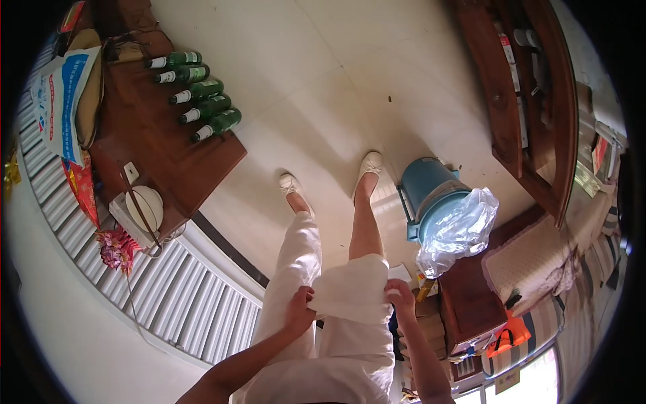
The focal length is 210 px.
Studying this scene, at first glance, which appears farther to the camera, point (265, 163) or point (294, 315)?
point (265, 163)

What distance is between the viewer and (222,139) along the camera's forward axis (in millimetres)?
679

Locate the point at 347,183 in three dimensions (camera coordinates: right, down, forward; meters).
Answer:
(0.120, -0.071, 0.853)

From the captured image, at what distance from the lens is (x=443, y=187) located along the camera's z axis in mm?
541

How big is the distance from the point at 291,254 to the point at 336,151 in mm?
415

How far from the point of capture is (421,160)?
75.7 centimetres

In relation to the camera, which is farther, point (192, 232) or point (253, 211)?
point (253, 211)

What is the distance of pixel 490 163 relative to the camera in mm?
713

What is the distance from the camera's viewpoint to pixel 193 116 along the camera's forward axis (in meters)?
0.503

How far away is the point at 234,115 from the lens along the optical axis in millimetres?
673

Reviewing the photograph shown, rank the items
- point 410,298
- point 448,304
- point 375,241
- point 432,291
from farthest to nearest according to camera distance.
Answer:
1. point 432,291
2. point 448,304
3. point 375,241
4. point 410,298

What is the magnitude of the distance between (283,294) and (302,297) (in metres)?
0.136

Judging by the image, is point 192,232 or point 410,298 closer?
point 410,298

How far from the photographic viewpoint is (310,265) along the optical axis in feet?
2.313

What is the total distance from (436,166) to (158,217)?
2.987 ft

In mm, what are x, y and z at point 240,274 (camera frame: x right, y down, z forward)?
(-454, 421, 1080)

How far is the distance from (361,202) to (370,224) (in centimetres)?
11.8

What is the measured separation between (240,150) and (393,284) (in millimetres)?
712

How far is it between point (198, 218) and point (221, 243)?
201 millimetres

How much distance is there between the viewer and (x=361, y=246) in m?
0.601

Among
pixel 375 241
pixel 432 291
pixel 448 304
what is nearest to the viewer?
pixel 375 241

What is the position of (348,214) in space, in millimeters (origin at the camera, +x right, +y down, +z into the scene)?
(138, 63, 945)

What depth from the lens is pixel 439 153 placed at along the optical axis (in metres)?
0.742
